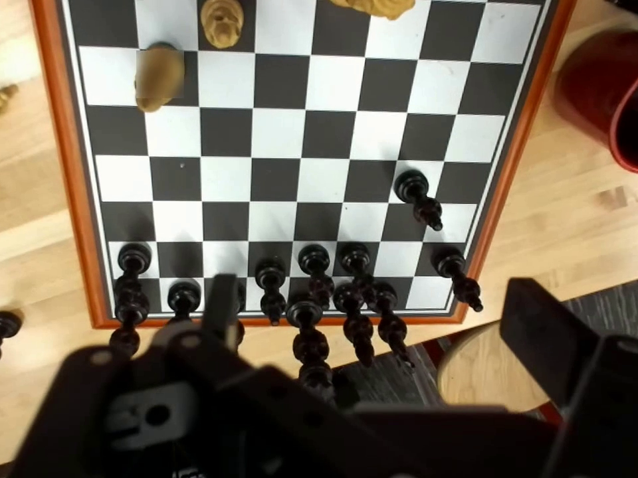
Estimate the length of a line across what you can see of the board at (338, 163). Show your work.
Physical span ≈ 36.3 cm
Edge pixels: (64, 163), (516, 163)
Span in pixels = 516 − 64 = 452 px
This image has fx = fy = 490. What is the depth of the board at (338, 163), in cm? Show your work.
Depth = focal length × physical span / span in pixels = 490 × 36.3 / 452 = 39.4 cm
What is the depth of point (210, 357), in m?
0.108
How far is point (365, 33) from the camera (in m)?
0.339
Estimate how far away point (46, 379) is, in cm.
51.3
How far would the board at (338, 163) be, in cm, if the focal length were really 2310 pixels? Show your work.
Depth = focal length × physical span / span in pixels = 2310 × 36.3 / 452 = 185.5 cm
